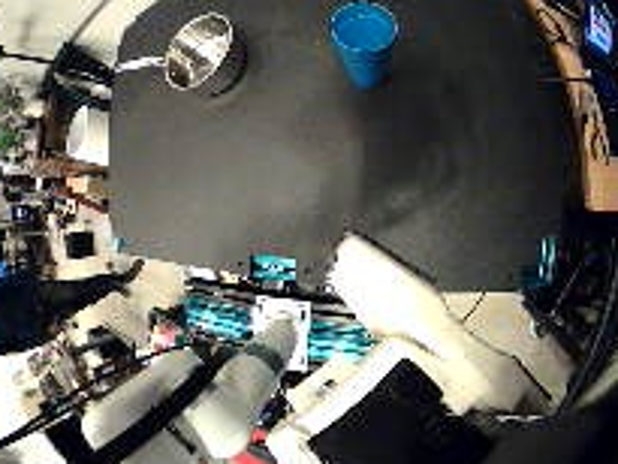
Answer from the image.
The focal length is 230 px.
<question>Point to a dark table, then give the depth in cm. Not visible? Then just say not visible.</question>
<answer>[369, 170], 38.1 centimeters</answer>
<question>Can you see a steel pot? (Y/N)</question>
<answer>Y</answer>
